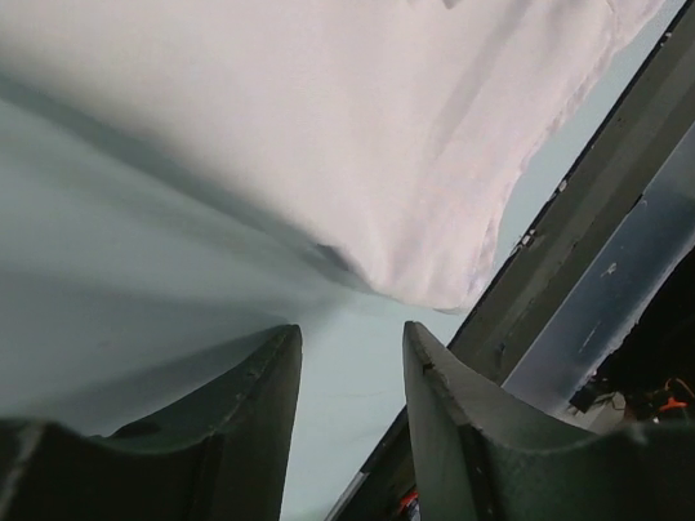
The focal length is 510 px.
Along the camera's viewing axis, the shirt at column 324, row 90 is 110 mm out.
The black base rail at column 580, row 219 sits 277 mm from the camera.
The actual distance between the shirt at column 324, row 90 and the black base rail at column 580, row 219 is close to 215 mm.
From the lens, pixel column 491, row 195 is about 190 mm away.
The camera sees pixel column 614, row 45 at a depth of 196 mm.
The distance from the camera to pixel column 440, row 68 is 133 mm.
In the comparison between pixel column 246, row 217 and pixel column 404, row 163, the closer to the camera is pixel column 246, row 217.
